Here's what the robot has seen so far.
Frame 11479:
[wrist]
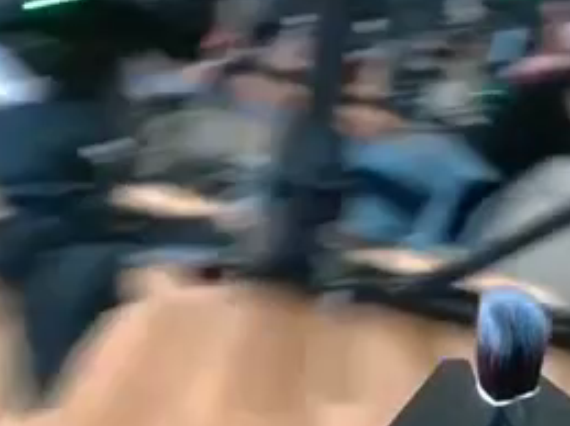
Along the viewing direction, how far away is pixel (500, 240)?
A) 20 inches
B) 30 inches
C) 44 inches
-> B)
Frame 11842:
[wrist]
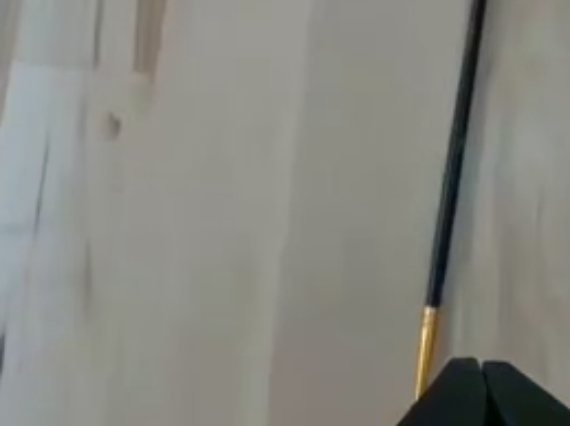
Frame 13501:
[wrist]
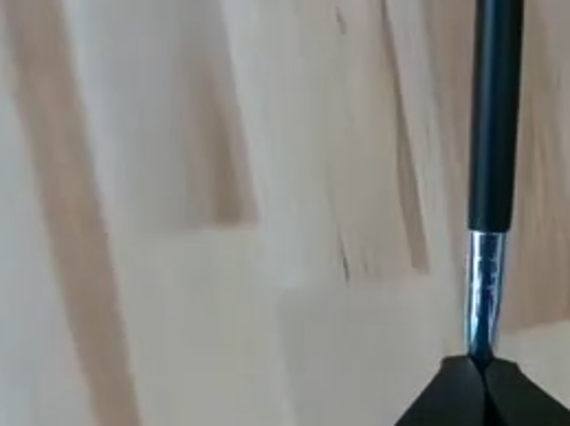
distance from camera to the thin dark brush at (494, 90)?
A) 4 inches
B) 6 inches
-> A)
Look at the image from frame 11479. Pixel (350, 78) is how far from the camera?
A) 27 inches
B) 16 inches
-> A)
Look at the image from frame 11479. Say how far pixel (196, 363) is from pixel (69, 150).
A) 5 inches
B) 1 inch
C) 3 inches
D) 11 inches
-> D)
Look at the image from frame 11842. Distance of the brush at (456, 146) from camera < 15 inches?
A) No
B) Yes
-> B)
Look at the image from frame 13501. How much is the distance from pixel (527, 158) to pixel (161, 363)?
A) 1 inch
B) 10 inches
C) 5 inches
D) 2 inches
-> C)
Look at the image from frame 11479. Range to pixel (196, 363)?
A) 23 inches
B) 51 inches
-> A)
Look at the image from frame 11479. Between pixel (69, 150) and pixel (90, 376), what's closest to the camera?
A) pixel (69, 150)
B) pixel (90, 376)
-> A)
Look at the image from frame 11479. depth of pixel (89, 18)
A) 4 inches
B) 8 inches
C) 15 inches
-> C)
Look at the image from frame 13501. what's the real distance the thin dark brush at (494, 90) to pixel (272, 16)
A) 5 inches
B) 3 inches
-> A)
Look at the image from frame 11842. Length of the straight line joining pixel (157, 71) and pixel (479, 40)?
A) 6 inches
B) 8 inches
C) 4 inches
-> C)
